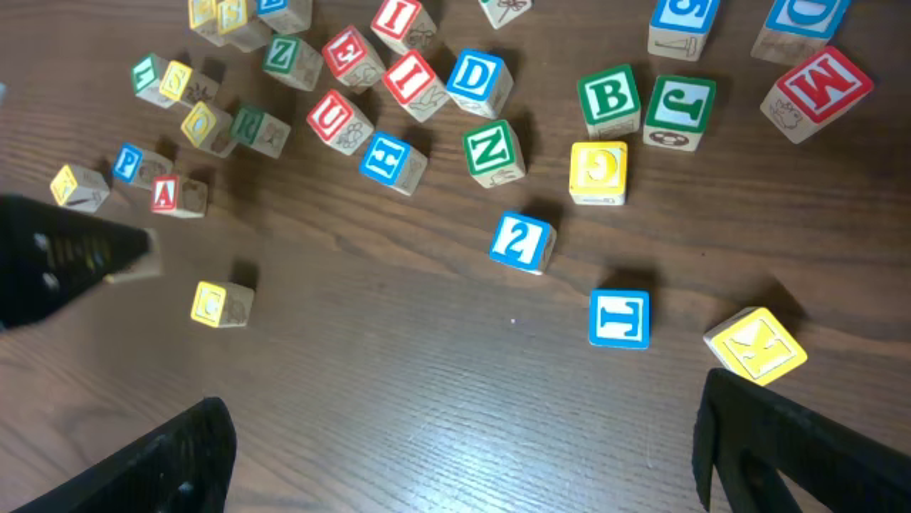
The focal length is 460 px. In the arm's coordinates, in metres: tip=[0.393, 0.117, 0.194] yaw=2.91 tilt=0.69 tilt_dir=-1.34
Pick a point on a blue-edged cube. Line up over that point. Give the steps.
Blue-edged cube: at (618, 307)
Going straight down, the gripper lands at: (565, 366)
Offset right in the picture ≈ 0.033 m
Offset up in the picture ≈ 0.034 m
Picture right, in the arm's axes = (cos(yaw), sin(yaw)) = (cos(2.91), sin(2.91)) = (-0.973, 0.230)
Picture up, in the arm's axes = (-sin(yaw), cos(yaw)) = (-0.230, -0.973)
Move = offset right × picture right + offset up × picture up = 0.033 × (-0.973, 0.230) + 0.034 × (-0.230, -0.973) = (-0.040, -0.025) m
Goal = tip + move = (0.393, 0.117) + (-0.040, -0.025) = (0.353, 0.092) m
Distance to move = √((-0.040)² + (-0.025)²) = 0.047 m
Already lined up (within 0.02 m)? 0.047 ≥ 0.02, so no
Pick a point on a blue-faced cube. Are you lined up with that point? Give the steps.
Blue-faced cube: at (478, 86)
Going straight down, the gripper lands at: (565, 366)
Offset right in the picture ≈ -0.043 m
Offset up in the picture ≈ 0.173 m
Picture right, in the arm's axes = (cos(yaw), sin(yaw)) = (cos(2.91), sin(2.91)) = (-0.973, 0.230)
Picture up, in the arm's axes = (-sin(yaw), cos(yaw)) = (-0.230, -0.973)
Move = offset right × picture right + offset up × picture up = -0.043 × (-0.973, 0.230) + 0.173 × (-0.230, -0.973) = (0.002, -0.178) m
Goal = tip + move = (0.393, 0.117) + (0.002, -0.178) = (0.395, -0.061) m
Distance to move = √(0.002² + (-0.178)²) = 0.178 m
Lined up (within 0.02 m)? 0.178 ≥ 0.02, so no
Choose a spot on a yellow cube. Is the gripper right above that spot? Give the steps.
Yellow cube: at (750, 342)
Going straight down, the gripper lands at: (565, 366)
Offset right in the picture ≈ 0.093 m
Offset up in the picture ≈ 0.016 m
Picture right, in the arm's axes = (cos(yaw), sin(yaw)) = (cos(2.91), sin(2.91)) = (-0.973, 0.230)
Picture up, in the arm's axes = (-sin(yaw), cos(yaw)) = (-0.230, -0.973)
Move = offset right × picture right + offset up × picture up = 0.093 × (-0.973, 0.230) + 0.016 × (-0.230, -0.973) = (-0.094, 0.006) m
Goal = tip + move = (0.393, 0.117) + (-0.094, 0.006) = (0.299, 0.123) m
Distance to move = √((-0.094)² + 0.006²) = 0.094 m
Lined up (within 0.02 m)? 0.094 ≥ 0.02, so no
